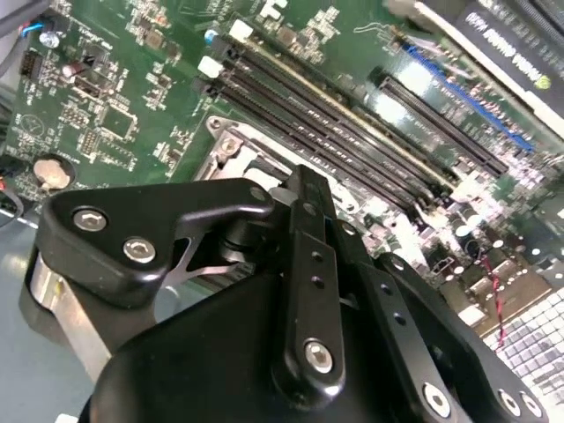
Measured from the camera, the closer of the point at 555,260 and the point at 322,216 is the point at 322,216.
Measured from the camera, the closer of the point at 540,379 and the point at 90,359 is the point at 90,359.
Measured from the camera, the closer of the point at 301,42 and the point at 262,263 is the point at 262,263.
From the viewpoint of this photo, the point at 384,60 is 0.170 m away.
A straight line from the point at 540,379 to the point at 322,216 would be 0.285 m long.
